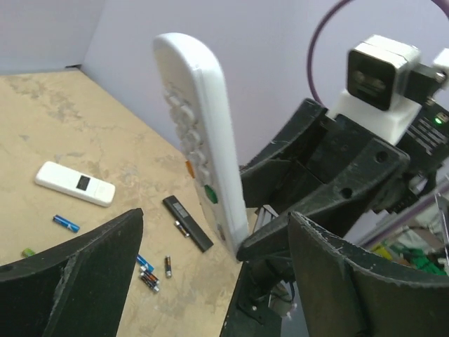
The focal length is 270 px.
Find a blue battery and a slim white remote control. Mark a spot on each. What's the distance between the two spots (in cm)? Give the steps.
Blue battery: at (58, 219), depth ~ 44.5 cm
Slim white remote control: at (195, 95), depth ~ 10.7 cm
Offset in the image plane ~ 28.8 cm
Depth offset = 44.5 - 10.7 = 33.8 cm
Straight-line distance = sqrt(offset in the image plane**2 + depth offset**2) = sqrt(28.8**2 + 33.8**2) = 44.4 cm
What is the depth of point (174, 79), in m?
0.117
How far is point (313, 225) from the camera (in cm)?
11.8
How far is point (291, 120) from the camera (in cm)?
22.2
